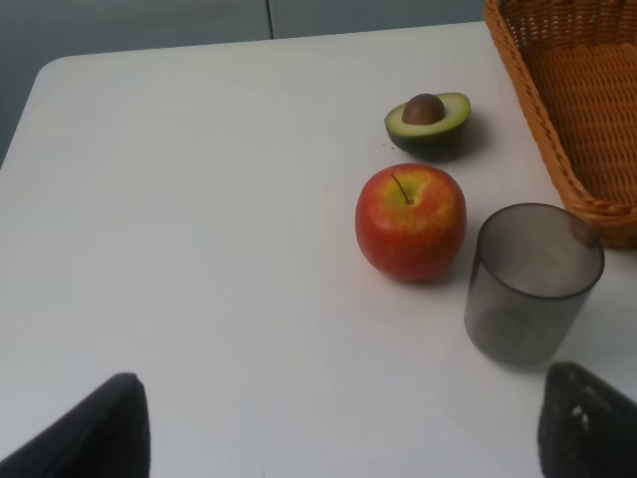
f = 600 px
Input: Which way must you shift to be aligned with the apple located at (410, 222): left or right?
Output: right
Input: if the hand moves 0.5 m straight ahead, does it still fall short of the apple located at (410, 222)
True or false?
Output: false
